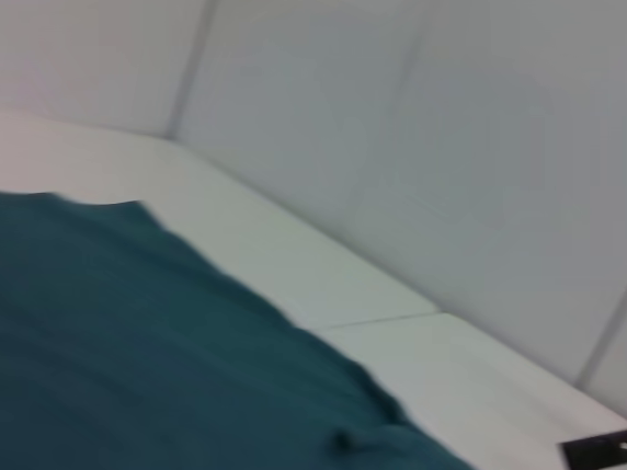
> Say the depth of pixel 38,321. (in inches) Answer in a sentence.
The distance between the lens and pixel 38,321 is 18.1 inches.
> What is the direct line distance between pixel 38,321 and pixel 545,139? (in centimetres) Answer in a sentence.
The vector from pixel 38,321 to pixel 545,139 has a length of 64.2 centimetres.
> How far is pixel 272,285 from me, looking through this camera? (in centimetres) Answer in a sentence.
Pixel 272,285 appears at a camera distance of 71.8 centimetres.
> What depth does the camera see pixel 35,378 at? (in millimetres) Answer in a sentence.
The estimated depth of pixel 35,378 from the camera is 399 millimetres.
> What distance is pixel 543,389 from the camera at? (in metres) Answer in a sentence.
The camera sees pixel 543,389 at a depth of 0.761 metres.
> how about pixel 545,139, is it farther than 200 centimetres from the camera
nope
